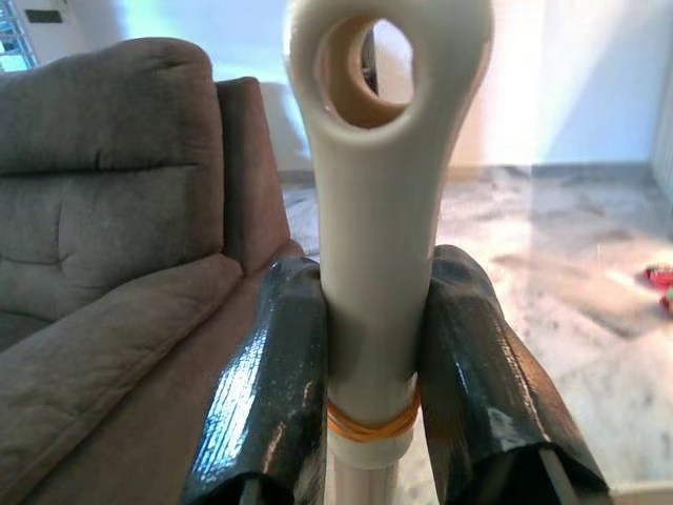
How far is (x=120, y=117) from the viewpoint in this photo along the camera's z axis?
30.79 inches

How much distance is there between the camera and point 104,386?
55.8 cm

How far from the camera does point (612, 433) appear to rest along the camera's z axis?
0.95 meters

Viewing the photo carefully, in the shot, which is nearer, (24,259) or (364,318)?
(364,318)

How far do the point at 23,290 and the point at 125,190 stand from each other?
35.6cm

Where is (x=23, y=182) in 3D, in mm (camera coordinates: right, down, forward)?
(-665, -149, 890)

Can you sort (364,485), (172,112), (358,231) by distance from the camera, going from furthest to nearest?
(172,112) → (364,485) → (358,231)

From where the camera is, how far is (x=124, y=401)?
589 millimetres

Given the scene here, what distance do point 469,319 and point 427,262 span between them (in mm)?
12

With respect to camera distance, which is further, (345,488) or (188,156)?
(188,156)

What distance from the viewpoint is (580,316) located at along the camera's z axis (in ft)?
4.38

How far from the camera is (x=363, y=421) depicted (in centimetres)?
9.2

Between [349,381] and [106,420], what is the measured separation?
1.950 ft

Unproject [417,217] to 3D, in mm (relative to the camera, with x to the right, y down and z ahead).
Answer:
(12, -6, 68)

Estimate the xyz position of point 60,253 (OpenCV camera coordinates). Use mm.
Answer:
(-564, -2, 854)

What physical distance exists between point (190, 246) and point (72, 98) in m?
0.35

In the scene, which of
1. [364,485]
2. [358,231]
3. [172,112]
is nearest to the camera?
[358,231]

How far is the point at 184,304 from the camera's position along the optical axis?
29.73 inches

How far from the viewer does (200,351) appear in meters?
0.77

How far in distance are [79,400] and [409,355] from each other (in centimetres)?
58.2

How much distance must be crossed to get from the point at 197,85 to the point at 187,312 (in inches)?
16.64

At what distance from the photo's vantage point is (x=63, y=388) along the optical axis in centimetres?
52.9

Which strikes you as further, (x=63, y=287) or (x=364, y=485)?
(x=63, y=287)
